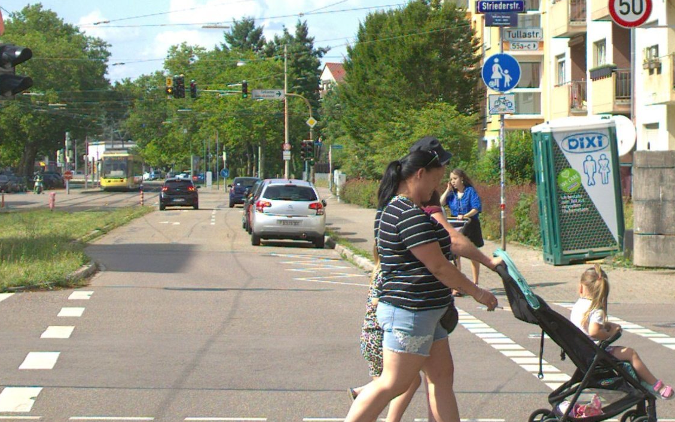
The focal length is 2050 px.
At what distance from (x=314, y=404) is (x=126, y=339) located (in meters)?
5.46

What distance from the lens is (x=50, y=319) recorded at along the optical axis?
20.8m

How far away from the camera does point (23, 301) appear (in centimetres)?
2374

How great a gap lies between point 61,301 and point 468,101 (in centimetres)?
5667

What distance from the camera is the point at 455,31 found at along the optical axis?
262ft

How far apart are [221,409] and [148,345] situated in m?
4.98

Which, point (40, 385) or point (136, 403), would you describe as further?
point (40, 385)

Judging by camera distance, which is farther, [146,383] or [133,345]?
[133,345]

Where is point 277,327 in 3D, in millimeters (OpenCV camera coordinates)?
(-602, 1157, 20479)

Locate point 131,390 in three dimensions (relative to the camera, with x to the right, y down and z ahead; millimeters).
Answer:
(-1425, 1233, 14224)

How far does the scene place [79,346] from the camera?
58.4ft

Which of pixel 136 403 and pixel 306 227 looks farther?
pixel 306 227

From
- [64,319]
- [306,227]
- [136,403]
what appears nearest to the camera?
[136,403]

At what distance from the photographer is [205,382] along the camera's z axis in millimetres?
14711

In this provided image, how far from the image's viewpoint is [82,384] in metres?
14.5

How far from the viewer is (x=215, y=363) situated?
642 inches

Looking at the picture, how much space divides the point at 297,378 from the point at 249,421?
290 centimetres

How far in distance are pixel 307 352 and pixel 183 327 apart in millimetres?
3152

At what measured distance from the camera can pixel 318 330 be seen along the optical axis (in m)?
20.0

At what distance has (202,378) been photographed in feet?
49.7

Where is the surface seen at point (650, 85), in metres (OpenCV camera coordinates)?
(8.93, -3.54, 58.20)

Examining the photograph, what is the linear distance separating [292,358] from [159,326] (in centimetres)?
380

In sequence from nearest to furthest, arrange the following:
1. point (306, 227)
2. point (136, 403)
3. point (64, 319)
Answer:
point (136, 403), point (64, 319), point (306, 227)
